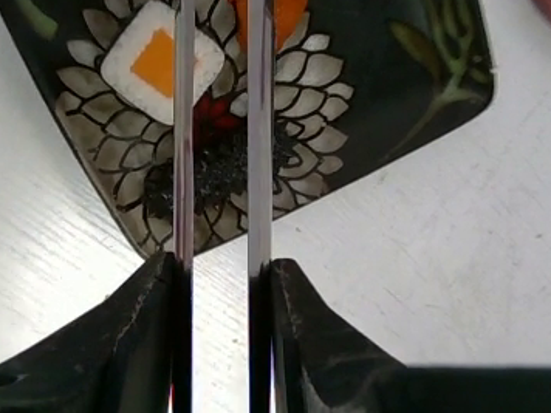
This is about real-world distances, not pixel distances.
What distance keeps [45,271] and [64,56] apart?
0.105 metres

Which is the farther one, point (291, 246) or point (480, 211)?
point (480, 211)

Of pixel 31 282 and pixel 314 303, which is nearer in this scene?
pixel 314 303

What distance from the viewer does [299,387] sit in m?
0.072

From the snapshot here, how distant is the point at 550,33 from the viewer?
12.89 inches

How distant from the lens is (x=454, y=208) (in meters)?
0.343

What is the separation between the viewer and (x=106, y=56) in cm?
25.6

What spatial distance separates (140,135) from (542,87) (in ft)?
0.718

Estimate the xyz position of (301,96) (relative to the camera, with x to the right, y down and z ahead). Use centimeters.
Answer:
(1.2, -5.2, 28.9)

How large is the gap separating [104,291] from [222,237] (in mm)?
70

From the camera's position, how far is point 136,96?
0.245 metres

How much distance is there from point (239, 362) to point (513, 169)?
187 millimetres

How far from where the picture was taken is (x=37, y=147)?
271mm

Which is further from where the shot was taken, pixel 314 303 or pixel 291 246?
pixel 291 246

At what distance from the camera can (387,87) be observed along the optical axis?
0.297 meters

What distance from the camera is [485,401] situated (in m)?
0.034

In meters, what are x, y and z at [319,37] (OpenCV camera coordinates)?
(0.020, -0.078, 0.283)

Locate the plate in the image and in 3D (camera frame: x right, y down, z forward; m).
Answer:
(421,58), at (0.070, -0.072, 0.296)
